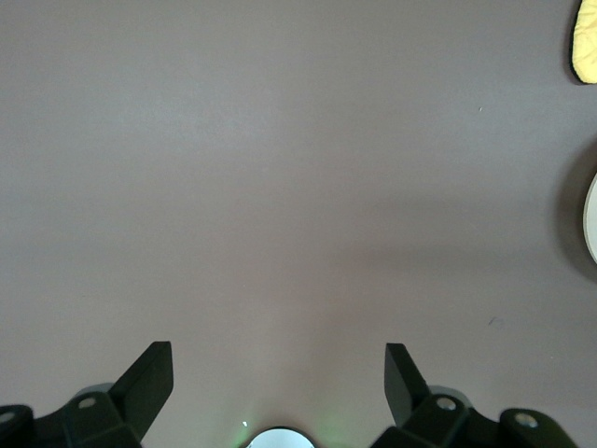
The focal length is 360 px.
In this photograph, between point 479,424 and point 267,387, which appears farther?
point 267,387

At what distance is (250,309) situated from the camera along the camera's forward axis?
0.678 meters

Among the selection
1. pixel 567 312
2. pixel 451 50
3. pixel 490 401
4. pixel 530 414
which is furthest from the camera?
pixel 490 401

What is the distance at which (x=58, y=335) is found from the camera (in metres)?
0.705

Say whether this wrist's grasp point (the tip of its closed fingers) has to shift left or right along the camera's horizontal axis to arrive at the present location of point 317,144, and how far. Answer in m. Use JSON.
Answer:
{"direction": "right", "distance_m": 0.038}

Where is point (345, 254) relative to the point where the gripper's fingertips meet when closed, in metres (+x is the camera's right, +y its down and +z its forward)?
(0.089, -0.015, 0.485)

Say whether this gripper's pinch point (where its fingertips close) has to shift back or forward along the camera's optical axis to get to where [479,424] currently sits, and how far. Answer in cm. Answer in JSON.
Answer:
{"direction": "back", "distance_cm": 6.1}

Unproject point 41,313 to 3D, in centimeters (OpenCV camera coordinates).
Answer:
(-50.5, 16.5, 69.6)

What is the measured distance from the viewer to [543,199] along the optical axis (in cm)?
61.6

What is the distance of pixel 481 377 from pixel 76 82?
35.63 inches

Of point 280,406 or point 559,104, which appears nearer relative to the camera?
point 559,104

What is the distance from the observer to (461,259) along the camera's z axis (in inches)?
25.33

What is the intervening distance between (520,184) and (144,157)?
650mm

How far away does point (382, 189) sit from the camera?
2.040 ft

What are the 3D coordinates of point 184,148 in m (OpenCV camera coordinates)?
(-0.201, -0.136, 0.620)

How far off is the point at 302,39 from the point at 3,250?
665mm

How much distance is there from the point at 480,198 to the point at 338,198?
0.245 metres

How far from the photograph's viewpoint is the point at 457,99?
0.587 meters

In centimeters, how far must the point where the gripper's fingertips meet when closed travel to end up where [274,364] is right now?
57.5

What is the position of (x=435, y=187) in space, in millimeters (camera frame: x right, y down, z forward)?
(229, -70, 618)

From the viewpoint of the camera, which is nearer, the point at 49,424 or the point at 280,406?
the point at 49,424

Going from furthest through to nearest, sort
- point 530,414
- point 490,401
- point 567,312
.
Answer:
point 490,401 > point 567,312 > point 530,414

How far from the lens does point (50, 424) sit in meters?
0.103

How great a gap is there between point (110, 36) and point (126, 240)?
34.3cm

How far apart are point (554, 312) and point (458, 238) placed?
23.3 centimetres

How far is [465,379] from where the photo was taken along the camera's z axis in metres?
0.692

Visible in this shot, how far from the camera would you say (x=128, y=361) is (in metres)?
0.712
